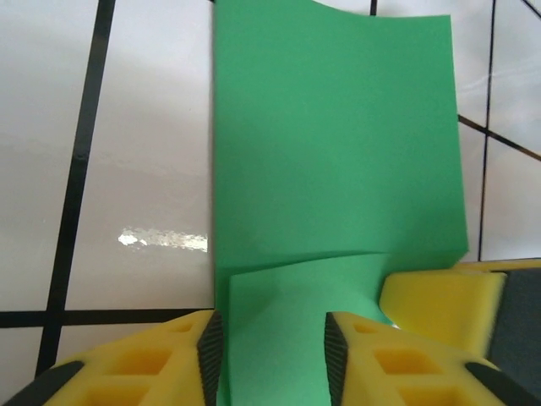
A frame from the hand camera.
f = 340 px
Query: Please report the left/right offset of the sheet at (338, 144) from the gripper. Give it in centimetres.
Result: Something like 2.6 centimetres to the right.
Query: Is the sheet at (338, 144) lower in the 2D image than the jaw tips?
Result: No.
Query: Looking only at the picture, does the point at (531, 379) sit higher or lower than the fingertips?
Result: The point at (531, 379) is lower in the picture.
